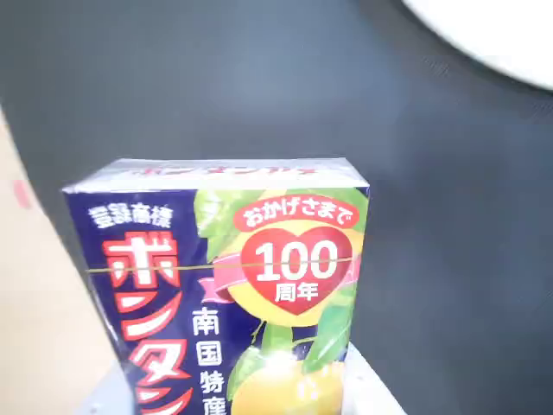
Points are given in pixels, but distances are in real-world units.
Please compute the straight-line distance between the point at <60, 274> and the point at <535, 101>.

0.171m

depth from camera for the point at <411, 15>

0.122m

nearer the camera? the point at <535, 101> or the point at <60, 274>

the point at <535, 101>

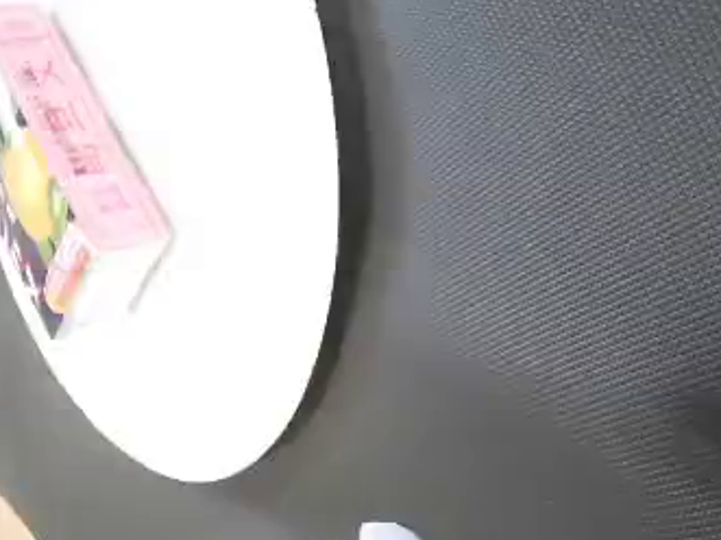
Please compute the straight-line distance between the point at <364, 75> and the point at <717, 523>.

0.077m

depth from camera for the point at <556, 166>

0.143m

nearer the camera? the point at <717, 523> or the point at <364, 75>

the point at <717, 523>

